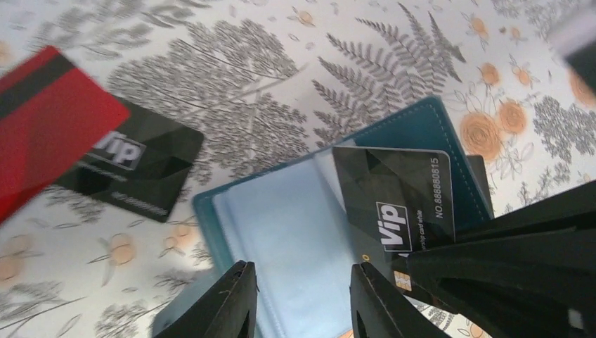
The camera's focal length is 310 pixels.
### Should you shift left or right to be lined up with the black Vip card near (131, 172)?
left

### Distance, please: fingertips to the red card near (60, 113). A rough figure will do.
0.15 metres

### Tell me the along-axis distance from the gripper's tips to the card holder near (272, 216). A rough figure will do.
0.07 metres

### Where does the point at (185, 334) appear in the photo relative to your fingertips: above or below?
below

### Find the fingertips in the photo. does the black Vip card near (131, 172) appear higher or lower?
higher

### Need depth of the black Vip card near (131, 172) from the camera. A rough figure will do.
0.16 metres

